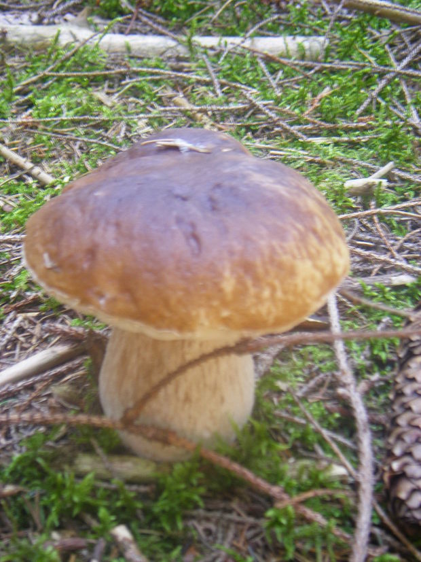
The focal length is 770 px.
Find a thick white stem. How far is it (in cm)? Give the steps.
Pixel: (182, 396)
Endpoints: (100, 373), (251, 407)
Span in the image = sqrt((251 - 100)^2 + (407 - 373)^2) = 155 px
True span: about 6.3 cm
Depth = focal length * true span / span in the image = 770 * 6.3 / 155 = 31.3 cm
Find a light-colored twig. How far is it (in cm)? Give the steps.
Pixel: (117, 467)
Endpoints: (70, 463), (168, 471)
Span in the image = sqrt((168 - 70)^2 + (471 - 463)^2) = 98 px
True span: about 4.0 cm
Depth = focal length * true span / span in the image = 770 * 4.0 / 98 = 31.4 cm
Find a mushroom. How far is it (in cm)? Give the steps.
Pixel: (187, 272)
Endpoints: (133, 449), (228, 136)
Span in the image = sqrt((228 - 133)^2 + (449 - 136)^2) = 327 px
True span: about 11.8 cm
Depth = focal length * true span / span in the image = 770 * 11.8 / 327 = 27.8 cm
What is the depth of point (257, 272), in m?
0.270
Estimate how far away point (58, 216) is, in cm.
28.9
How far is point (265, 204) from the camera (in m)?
0.283
